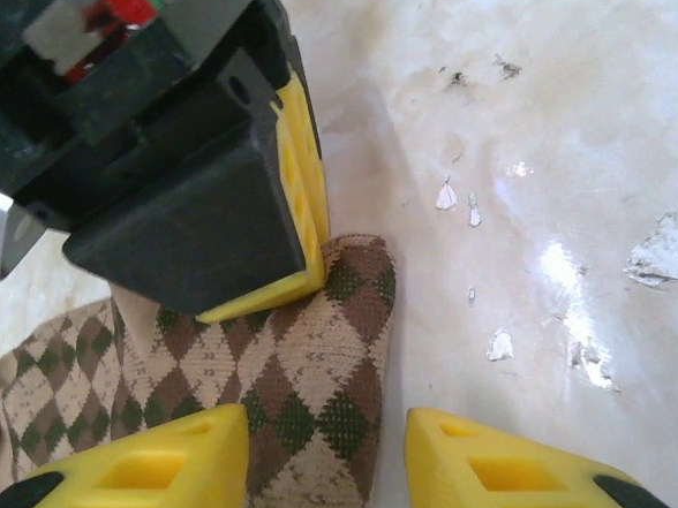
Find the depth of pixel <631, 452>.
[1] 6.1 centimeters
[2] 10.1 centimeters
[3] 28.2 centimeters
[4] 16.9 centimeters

[2] 10.1 centimeters

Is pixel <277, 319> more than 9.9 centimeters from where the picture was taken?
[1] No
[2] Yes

[2] Yes

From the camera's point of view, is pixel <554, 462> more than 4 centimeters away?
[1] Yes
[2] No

[1] Yes

